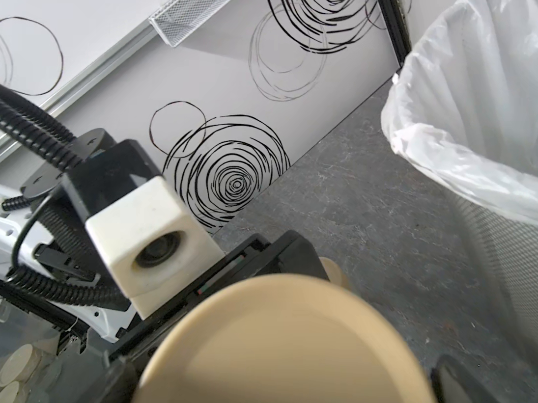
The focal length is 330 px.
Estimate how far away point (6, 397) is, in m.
0.623
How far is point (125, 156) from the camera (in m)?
0.125
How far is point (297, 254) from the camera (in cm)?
17.1
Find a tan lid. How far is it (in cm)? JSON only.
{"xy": [285, 389], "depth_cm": 7.9}
